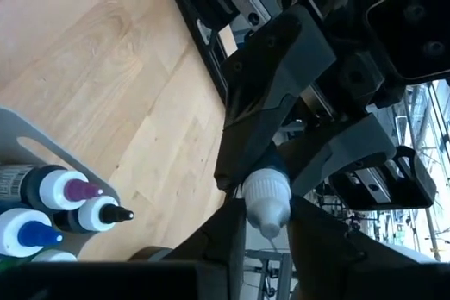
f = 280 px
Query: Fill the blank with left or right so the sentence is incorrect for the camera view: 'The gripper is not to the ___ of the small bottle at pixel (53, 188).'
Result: Right.
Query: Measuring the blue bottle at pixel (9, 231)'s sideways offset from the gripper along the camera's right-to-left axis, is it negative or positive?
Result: Positive.
